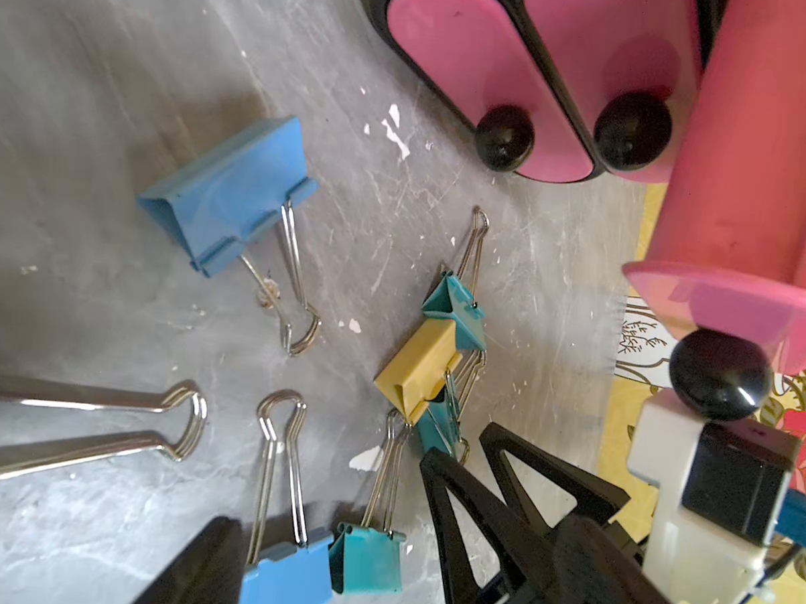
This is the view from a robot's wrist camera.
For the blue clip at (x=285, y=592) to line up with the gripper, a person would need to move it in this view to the right.
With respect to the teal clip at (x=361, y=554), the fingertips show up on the right side of the frame.
